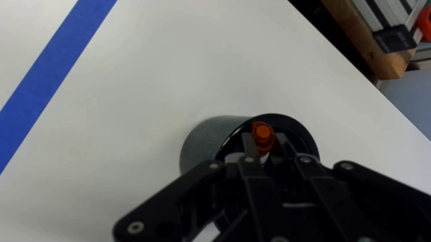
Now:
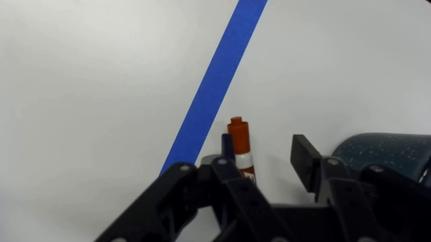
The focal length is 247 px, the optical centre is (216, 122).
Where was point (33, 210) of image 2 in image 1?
out of view
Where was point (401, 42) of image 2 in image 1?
[267, 39]
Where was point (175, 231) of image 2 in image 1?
on the gripper
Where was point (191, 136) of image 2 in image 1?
[32, 97]
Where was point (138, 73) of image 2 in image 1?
out of view
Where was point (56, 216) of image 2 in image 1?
out of view
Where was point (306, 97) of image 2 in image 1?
[170, 74]
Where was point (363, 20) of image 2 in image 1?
[234, 12]
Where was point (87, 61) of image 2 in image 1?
out of view
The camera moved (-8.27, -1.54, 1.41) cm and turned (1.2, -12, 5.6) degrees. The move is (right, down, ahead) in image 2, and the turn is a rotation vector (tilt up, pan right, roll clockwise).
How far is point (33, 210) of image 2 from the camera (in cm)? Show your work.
Same point in image 1: out of view, so can't triangulate
Depth ≈ 18.8 cm
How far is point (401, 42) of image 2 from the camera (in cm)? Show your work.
Same point in image 1: (267, 39)
Lens distortion: small
With the camera's turn undone = (267, 39) rotated by (-1.2, 12, -5.6) degrees = (315, 32)
Disparity in x = 315 − 401 = -86 px
Pixels from centre = 315 − 216 = 99 px
Depth = (focal length × move right − pixels from centre × move ahead) ÷ disparity = (247 × (-8.27) − 99 × 1.41) ÷ (-86) = (-2042.69 − 139.59) ÷ (-86) = -2182.28 ÷ (-86) = 25.4 cm
